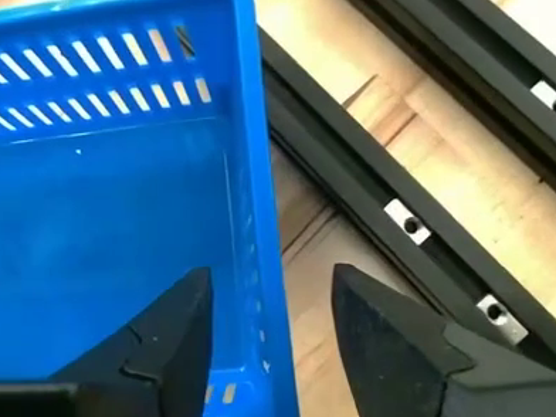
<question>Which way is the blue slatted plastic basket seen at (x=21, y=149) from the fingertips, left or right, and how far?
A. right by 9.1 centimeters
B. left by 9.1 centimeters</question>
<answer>B</answer>
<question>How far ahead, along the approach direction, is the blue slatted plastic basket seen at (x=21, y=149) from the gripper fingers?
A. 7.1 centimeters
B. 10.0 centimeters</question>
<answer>A</answer>
